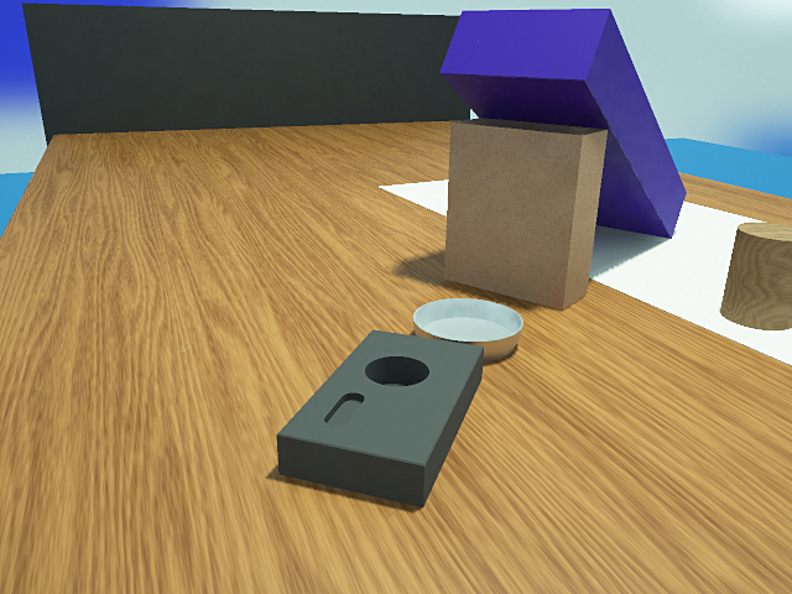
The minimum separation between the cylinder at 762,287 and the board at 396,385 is 16 centimeters.
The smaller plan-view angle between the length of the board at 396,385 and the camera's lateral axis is 71 deg.
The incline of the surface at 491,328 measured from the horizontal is 2 deg.
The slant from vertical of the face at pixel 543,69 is 32 deg.
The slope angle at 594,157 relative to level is 90 deg.
